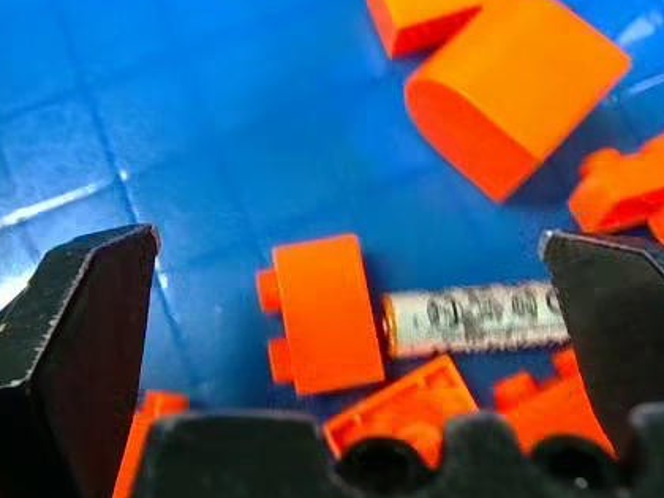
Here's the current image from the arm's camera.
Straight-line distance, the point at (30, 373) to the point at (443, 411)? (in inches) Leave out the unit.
3.3
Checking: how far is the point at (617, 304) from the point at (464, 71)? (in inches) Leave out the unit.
2.2
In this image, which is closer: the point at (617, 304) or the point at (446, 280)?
point at (617, 304)
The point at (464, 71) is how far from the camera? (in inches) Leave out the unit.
4.8
